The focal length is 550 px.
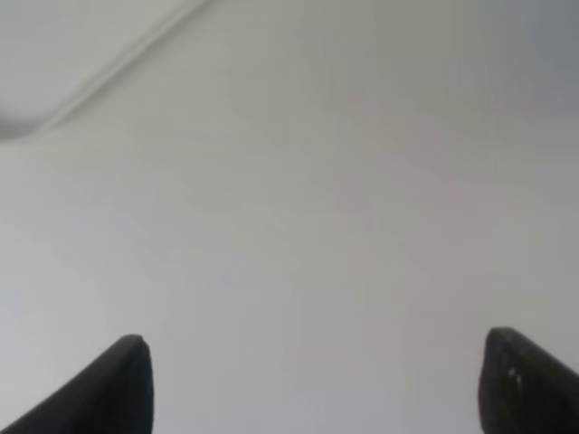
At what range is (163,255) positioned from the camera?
0.249 meters

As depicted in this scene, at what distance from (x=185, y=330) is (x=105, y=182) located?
76 millimetres

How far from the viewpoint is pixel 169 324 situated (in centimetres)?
25.4

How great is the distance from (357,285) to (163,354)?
0.096 meters

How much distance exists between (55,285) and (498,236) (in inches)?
8.00

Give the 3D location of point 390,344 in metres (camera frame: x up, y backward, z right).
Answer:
(-0.062, -0.261, 0.048)

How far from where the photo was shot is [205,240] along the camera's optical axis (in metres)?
0.247

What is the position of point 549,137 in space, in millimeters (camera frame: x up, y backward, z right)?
(34, -250, 117)

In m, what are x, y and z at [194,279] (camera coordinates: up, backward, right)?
(-0.030, -0.251, -0.043)

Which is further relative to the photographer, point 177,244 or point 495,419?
point 177,244

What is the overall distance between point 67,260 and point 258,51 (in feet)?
0.412

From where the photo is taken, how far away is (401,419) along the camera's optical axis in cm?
26.9

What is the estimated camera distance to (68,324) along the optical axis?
0.254m

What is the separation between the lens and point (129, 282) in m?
0.251

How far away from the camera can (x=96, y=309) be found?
253mm

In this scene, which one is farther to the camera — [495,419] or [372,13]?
[372,13]

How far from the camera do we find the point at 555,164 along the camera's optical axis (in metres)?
0.252

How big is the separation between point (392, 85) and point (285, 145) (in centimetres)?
5.3

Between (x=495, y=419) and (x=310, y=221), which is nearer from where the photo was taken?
(x=495, y=419)

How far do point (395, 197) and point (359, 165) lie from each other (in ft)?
0.073

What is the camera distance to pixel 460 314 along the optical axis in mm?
260
